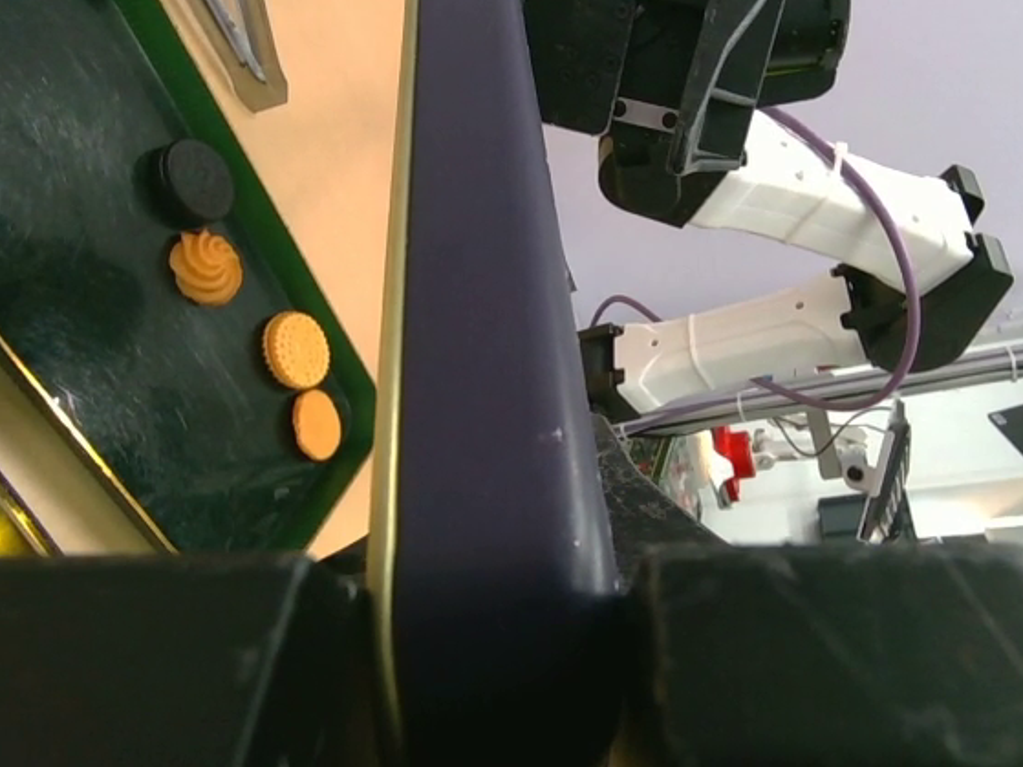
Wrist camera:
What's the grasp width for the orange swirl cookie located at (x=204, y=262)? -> 3.5cm
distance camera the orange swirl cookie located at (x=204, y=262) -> 37.6cm
